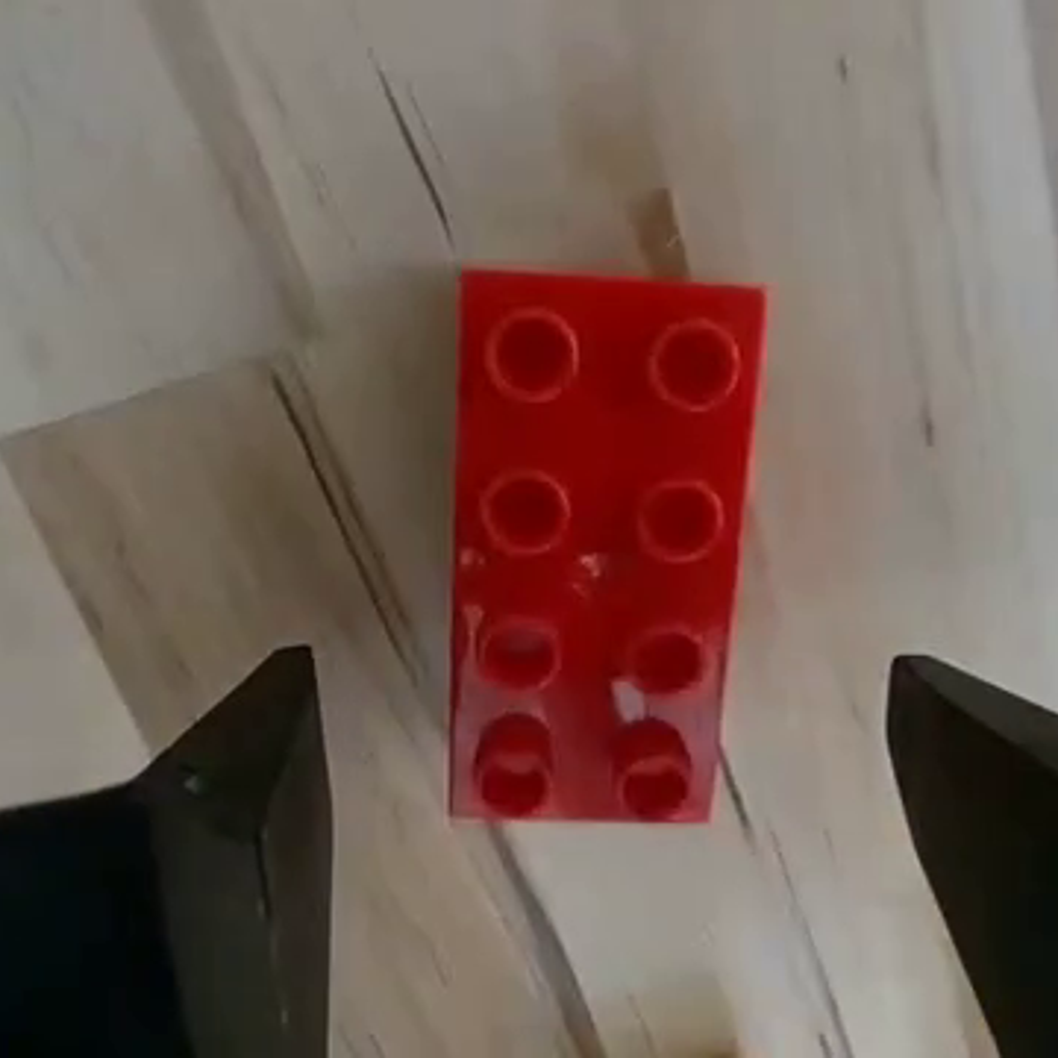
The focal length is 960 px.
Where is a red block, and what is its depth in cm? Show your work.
Pixel: (606, 362)
Opposite edges: (585, 817), (614, 280)
Apparent size = √((614 − 585)² + (817 − 280)²) = 538 px
Physical size ≈ 6.0 cm
Depth = focal length × physical size ÷ apparent size = 960 × 6.0 ÷ 538 = 10.7 cm
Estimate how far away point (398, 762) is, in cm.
13.3
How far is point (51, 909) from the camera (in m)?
0.045
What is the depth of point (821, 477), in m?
0.124
